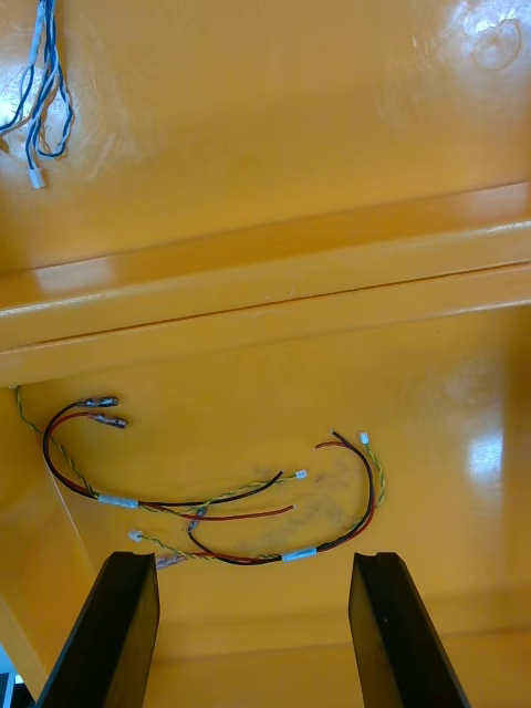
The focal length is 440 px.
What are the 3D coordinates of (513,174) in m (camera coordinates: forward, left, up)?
(0.197, -0.117, 0.082)

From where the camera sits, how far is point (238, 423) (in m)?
0.247

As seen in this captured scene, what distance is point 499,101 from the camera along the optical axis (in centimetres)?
18.5

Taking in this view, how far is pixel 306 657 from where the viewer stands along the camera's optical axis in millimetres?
318

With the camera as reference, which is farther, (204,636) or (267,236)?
(204,636)

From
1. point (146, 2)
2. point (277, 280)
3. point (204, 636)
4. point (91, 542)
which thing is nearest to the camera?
point (277, 280)

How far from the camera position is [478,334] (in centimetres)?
22.7

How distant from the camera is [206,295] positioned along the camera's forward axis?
15.5 cm

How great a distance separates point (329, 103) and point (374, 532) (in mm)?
244

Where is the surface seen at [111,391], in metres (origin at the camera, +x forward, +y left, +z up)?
(0.241, 0.080, -0.021)

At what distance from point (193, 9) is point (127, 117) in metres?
0.049

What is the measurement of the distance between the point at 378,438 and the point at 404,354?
0.053 meters

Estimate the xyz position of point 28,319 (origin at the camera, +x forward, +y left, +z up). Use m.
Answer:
(0.159, 0.084, 0.013)

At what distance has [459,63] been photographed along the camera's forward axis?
0.591 ft

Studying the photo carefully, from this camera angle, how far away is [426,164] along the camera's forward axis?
0.195 metres

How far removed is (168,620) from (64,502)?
122mm

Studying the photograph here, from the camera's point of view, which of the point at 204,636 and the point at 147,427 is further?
the point at 204,636

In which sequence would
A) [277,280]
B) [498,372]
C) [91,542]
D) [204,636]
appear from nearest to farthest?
[277,280], [498,372], [91,542], [204,636]

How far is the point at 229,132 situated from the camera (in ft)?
0.625

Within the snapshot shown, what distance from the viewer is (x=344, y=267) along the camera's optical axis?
15.0cm

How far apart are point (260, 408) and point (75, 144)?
0.516 ft

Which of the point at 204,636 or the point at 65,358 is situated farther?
the point at 204,636

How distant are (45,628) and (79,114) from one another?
268 mm
